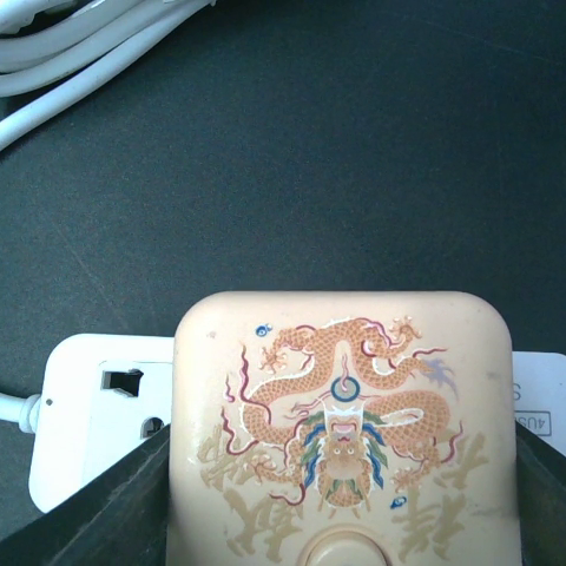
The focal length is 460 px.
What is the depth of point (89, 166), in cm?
17.0
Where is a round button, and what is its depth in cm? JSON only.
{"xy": [344, 547], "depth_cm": 6.9}
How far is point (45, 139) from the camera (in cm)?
17.0
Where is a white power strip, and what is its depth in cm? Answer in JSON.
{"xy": [109, 383], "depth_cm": 13.0}
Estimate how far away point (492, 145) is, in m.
0.187
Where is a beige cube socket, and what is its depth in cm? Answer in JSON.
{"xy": [344, 436], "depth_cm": 7.3}
